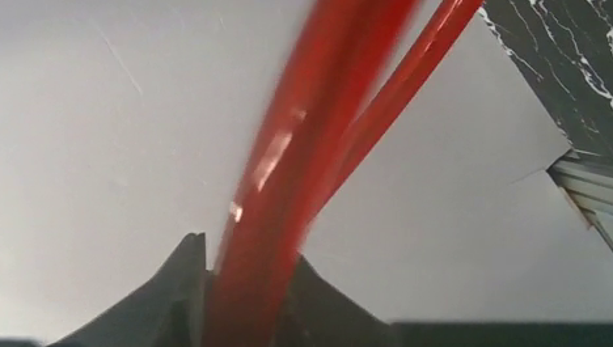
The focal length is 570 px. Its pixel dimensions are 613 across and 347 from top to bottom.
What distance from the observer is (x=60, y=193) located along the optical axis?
0.61 meters

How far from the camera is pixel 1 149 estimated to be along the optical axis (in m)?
0.58

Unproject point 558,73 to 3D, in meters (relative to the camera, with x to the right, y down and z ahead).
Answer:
(0.235, -0.094, 0.563)

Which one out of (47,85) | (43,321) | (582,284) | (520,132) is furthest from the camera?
(582,284)

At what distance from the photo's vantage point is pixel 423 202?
2.284 feet

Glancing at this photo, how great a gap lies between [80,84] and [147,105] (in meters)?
0.07

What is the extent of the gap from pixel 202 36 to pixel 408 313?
41.3cm

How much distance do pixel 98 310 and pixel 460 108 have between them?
48.3 cm

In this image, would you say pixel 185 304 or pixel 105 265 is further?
pixel 105 265

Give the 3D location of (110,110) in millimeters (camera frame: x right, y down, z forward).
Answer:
(-216, -69, 603)

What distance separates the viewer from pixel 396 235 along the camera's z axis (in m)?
0.70

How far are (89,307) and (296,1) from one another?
16.49 inches

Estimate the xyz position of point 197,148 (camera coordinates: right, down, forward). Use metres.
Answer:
(-0.124, -0.028, 0.630)

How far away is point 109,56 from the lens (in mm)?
594

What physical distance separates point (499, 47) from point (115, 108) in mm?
417

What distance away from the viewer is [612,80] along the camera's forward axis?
0.50 meters

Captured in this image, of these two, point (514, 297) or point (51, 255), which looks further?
point (514, 297)

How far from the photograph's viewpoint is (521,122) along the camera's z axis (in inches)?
27.71

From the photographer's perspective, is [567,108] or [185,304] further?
[567,108]

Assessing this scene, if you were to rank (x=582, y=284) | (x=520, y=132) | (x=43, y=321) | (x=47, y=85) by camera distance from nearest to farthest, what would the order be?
(x=47, y=85)
(x=43, y=321)
(x=520, y=132)
(x=582, y=284)

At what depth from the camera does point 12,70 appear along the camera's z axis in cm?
57.4

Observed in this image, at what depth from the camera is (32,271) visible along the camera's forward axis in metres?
0.61

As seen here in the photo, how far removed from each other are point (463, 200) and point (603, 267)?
0.21 metres
